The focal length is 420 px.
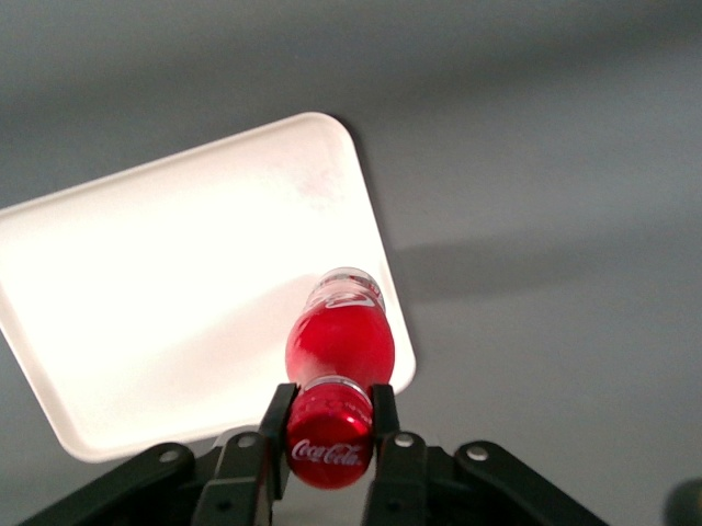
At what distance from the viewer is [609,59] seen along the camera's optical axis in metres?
0.34

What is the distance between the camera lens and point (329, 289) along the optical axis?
226 millimetres

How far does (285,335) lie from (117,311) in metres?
0.16

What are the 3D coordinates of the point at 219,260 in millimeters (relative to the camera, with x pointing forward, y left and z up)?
(385, 124, 3)

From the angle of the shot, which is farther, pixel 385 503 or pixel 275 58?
pixel 275 58

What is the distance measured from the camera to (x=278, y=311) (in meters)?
0.40

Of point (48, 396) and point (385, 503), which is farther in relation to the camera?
point (48, 396)

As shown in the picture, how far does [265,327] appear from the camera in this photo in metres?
0.40

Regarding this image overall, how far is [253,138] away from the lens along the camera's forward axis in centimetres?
35.9

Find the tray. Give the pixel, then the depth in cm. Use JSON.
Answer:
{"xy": [166, 297], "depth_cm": 39.5}

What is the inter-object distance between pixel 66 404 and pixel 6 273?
14.3 cm

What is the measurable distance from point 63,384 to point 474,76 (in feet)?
1.59

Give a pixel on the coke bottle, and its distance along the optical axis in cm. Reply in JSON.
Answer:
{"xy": [338, 349], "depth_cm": 16.8}

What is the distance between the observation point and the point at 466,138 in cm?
35.4

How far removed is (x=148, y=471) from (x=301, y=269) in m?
0.29

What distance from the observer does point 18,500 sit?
45.7 cm

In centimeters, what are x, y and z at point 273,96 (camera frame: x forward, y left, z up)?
(35.1, 6.9, 13.9)

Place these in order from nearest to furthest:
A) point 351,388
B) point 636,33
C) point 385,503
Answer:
point 385,503
point 351,388
point 636,33

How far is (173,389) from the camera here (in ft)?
1.37
